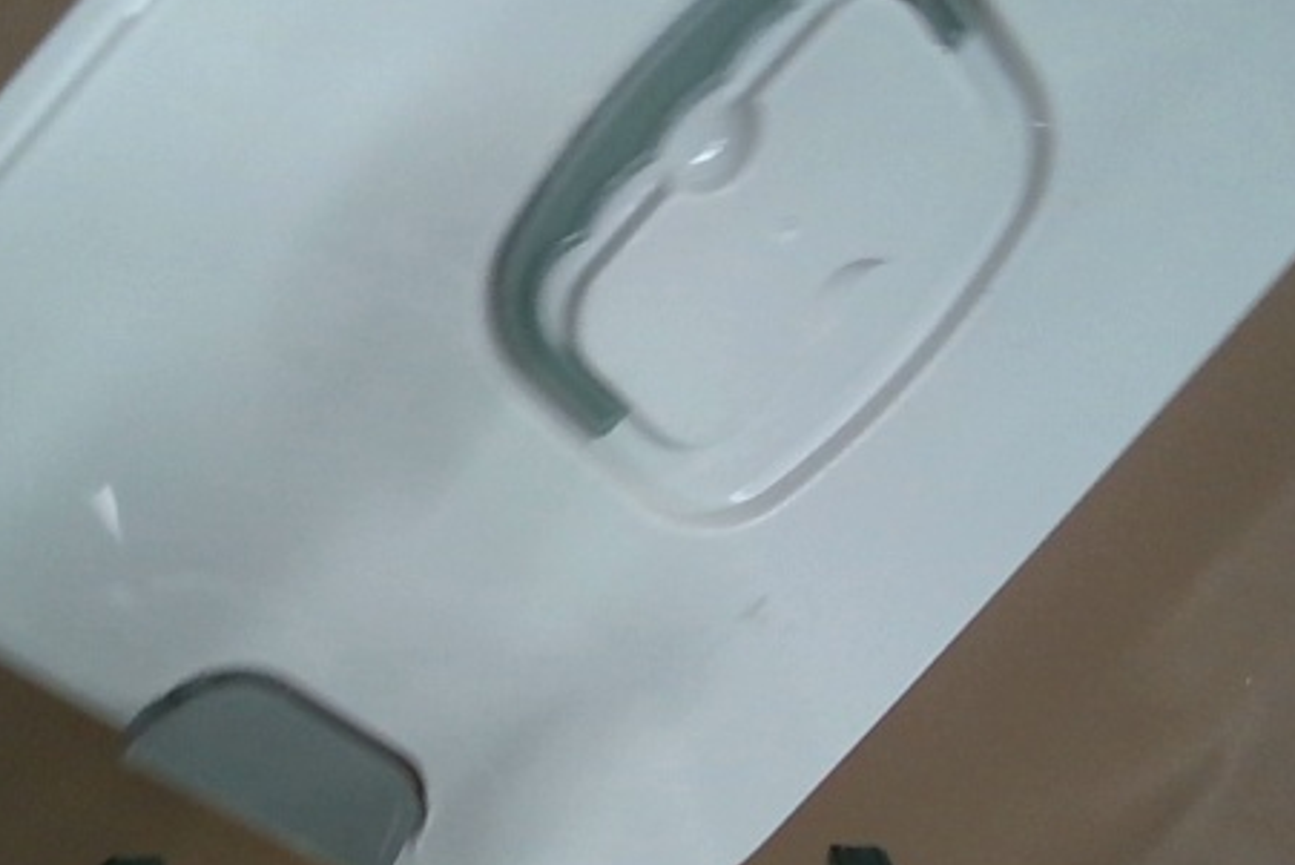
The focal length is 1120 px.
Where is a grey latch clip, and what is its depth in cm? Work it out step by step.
Location: (274, 774)
Endpoints: (250, 826), (315, 698)
Span in pixels = sqrt((315 - 250)^2 + (826 - 698)^2) = 144 px
Actual span: about 3.1 cm
Depth = focal length * actual span / span in pixels = 1120 * 3.1 / 144 = 24.1 cm
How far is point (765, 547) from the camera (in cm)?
25.5
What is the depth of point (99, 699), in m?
0.215
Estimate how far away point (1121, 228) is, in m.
0.266
